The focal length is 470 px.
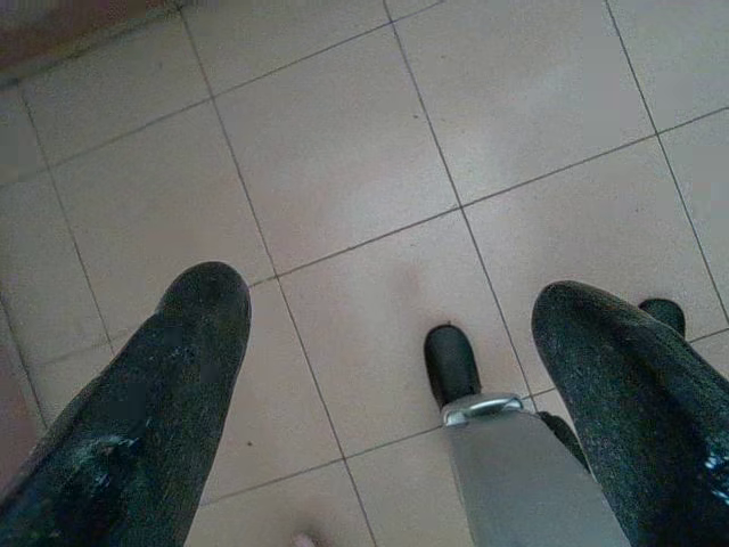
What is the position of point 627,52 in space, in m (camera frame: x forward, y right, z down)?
(0.642, 0.371, -0.310)

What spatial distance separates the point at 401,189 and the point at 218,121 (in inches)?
11.89

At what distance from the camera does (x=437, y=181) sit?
669 mm

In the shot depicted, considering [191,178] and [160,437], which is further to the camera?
[191,178]

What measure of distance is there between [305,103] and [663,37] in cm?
51.7

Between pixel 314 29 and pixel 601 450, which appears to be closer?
pixel 601 450

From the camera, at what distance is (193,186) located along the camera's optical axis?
71.0 cm

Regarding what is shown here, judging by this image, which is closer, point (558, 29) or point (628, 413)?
point (628, 413)

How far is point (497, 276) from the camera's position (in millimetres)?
663

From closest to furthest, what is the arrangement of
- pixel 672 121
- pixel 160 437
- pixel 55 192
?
pixel 160 437, pixel 672 121, pixel 55 192

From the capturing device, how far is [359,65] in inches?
26.65

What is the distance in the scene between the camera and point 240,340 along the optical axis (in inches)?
3.85

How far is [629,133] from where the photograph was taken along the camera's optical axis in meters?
0.644

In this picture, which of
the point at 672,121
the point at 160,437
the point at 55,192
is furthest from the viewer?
the point at 55,192

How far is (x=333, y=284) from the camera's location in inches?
27.10

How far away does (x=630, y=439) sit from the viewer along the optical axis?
6.9 centimetres

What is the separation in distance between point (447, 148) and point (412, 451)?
452 mm

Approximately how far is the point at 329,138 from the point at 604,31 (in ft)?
1.377

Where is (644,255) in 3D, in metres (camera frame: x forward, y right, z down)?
(0.644, 0.396, -0.023)

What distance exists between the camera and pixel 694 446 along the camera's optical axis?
0.187 ft

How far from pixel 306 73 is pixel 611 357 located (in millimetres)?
699

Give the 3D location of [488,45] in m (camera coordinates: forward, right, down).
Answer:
(0.658, 0.178, -0.329)

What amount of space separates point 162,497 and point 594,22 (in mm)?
782
